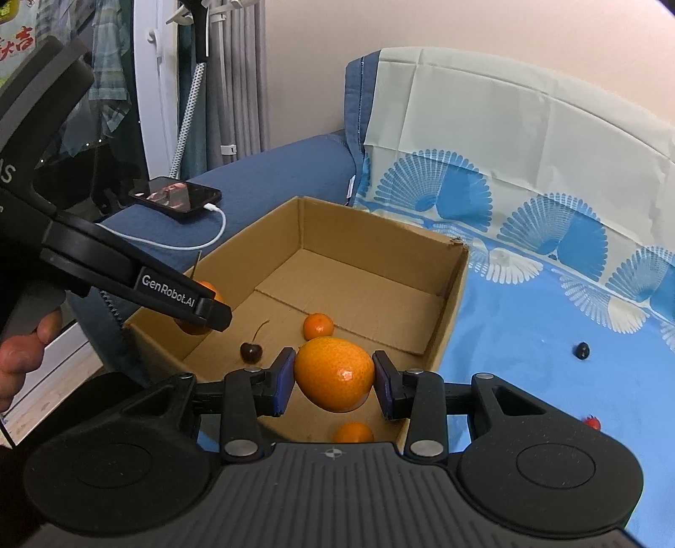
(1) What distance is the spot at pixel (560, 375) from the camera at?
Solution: ~36.7cm
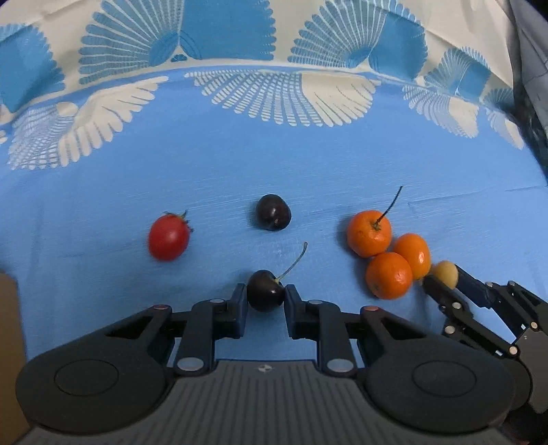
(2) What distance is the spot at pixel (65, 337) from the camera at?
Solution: ~13.3cm
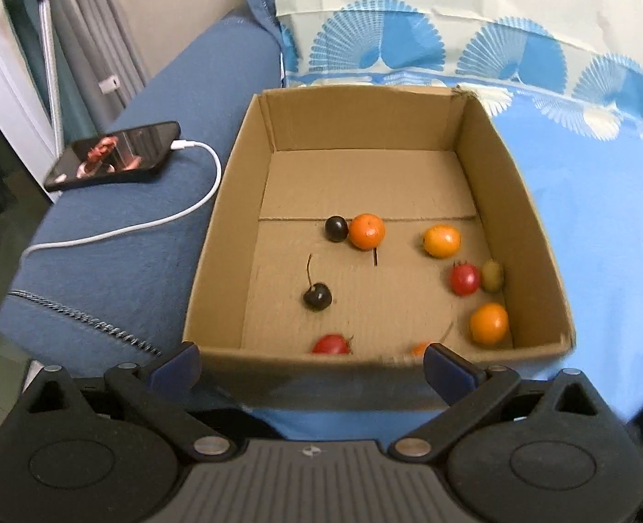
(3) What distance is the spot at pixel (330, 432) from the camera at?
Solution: ~29.1cm
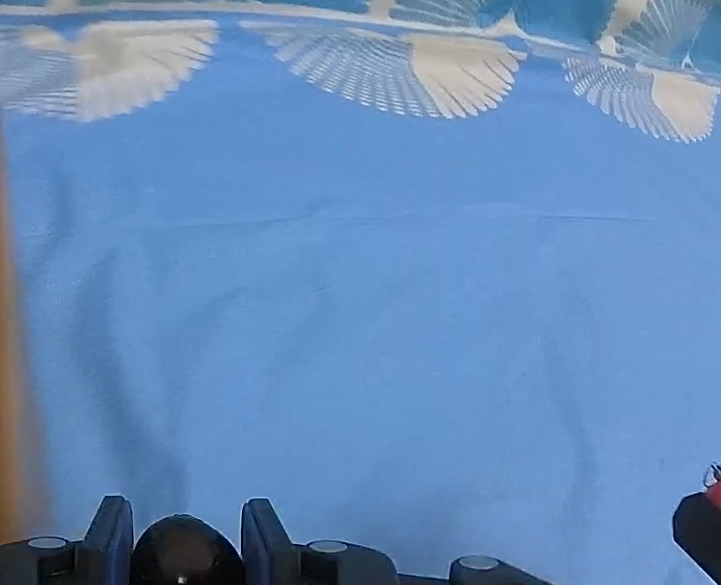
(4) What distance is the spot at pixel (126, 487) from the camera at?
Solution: ~32.5cm
